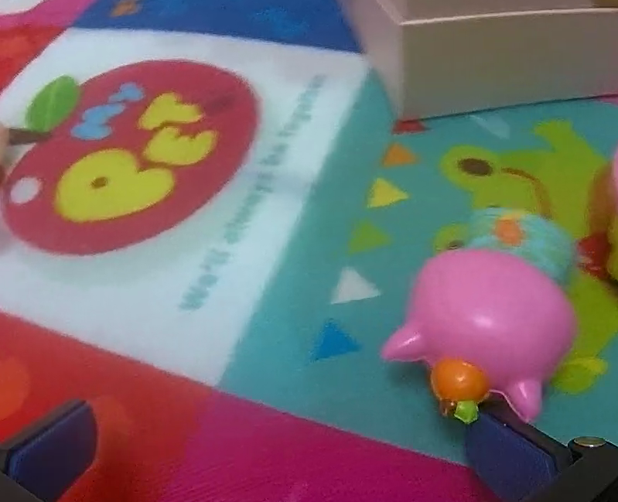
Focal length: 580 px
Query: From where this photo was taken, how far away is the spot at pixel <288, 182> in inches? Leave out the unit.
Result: 9.0
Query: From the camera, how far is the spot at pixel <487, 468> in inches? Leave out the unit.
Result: 5.0
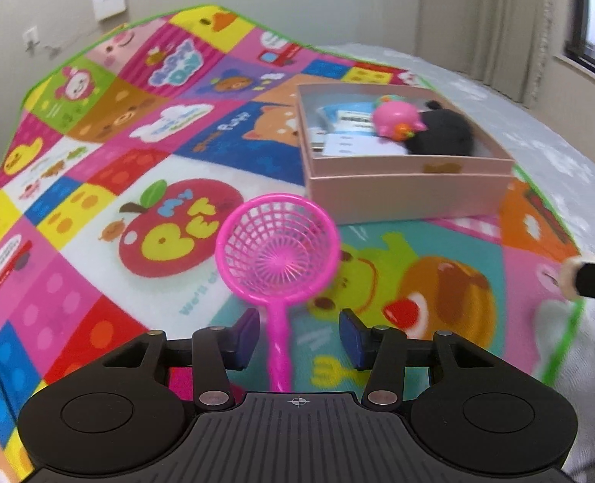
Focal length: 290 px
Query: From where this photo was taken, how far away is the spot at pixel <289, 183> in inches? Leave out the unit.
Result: 11.4
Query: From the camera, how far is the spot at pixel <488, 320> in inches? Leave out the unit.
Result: 6.7
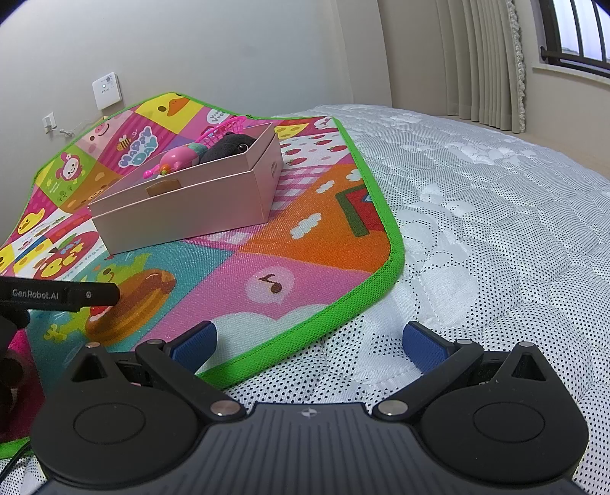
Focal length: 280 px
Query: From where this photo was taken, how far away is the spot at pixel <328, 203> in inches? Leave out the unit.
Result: 10.2
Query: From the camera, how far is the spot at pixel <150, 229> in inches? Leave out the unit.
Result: 10.1
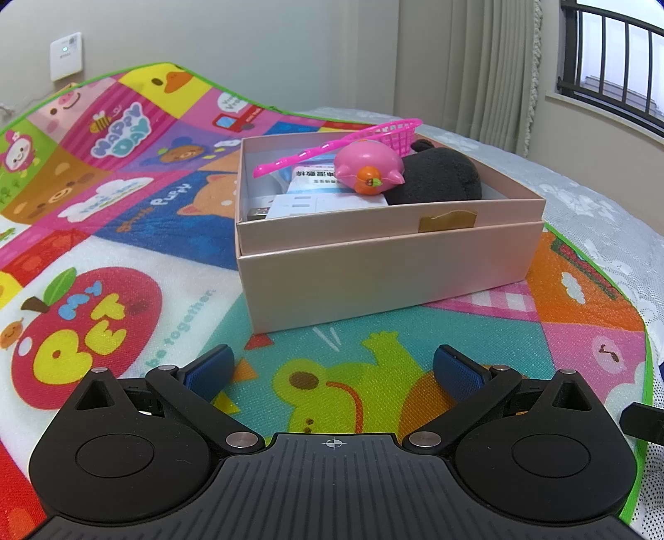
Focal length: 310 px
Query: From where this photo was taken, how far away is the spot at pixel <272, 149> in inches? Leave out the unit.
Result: 11.4
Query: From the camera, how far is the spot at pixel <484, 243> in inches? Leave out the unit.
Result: 6.8
